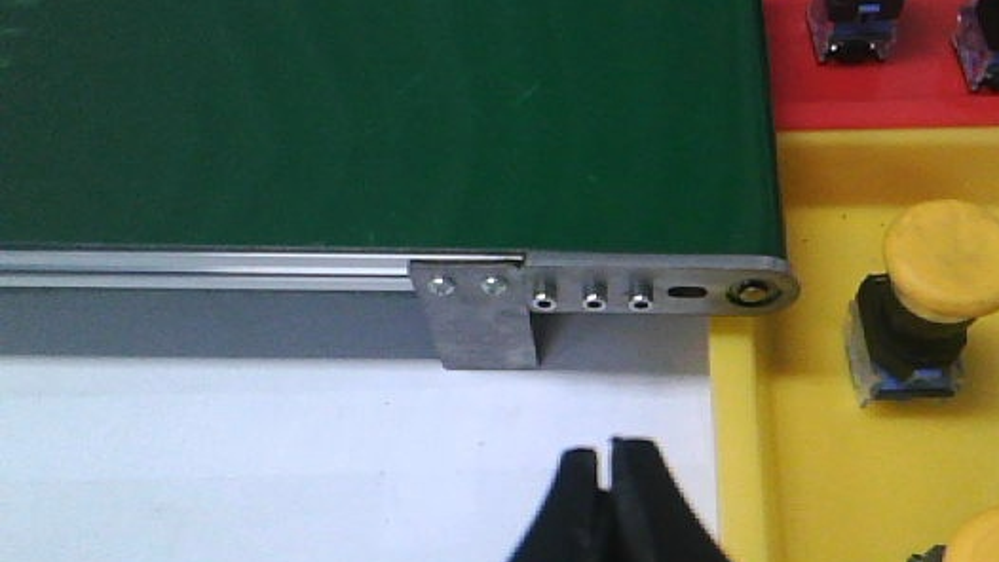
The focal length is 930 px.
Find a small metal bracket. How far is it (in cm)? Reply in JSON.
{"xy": [475, 302], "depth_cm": 28.7}
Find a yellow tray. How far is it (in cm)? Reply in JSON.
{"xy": [838, 488], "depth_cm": 30.4}
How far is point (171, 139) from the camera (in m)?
0.293
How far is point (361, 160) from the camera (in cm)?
28.9
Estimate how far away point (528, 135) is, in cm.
29.4
